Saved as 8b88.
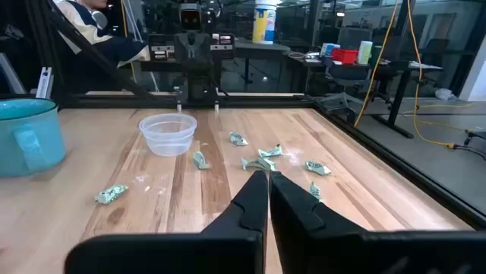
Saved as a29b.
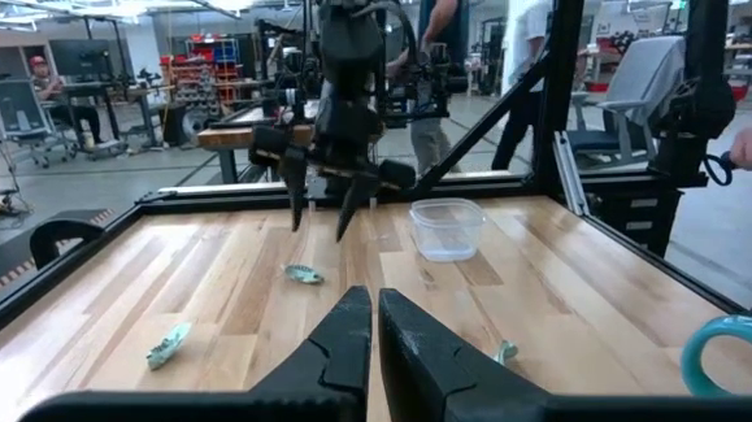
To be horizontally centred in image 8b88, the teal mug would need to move right.
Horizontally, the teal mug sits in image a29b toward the right.
